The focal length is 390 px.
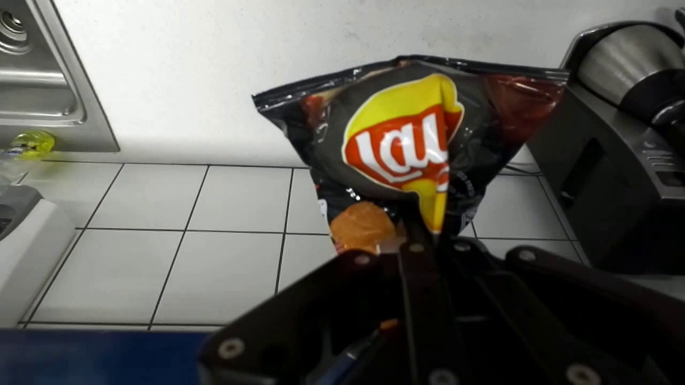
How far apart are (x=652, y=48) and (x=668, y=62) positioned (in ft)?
0.139

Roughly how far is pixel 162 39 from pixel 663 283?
3.381 ft

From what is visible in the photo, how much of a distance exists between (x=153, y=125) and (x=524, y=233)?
839 millimetres

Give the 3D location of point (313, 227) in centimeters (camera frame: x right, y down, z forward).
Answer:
(-6.9, 8.3, 82.2)

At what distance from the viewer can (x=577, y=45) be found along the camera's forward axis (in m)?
0.726

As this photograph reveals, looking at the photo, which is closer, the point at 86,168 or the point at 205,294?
the point at 205,294

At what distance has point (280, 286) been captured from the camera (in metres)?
0.715

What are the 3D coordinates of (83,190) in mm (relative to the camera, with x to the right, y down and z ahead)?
(-584, 4, 868)

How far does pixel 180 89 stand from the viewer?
2.615 ft

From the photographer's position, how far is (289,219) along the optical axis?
834 mm

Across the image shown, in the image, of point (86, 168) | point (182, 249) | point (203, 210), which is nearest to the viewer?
point (182, 249)

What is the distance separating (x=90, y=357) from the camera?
28.8 cm

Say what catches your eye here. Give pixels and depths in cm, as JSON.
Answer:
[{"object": "packet", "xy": [390, 138], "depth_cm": 13.5}]

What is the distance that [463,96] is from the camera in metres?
0.137

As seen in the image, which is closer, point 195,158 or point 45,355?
point 45,355

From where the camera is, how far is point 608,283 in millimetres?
104

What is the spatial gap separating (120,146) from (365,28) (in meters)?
0.619

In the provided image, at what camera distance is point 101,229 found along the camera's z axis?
79.1 cm
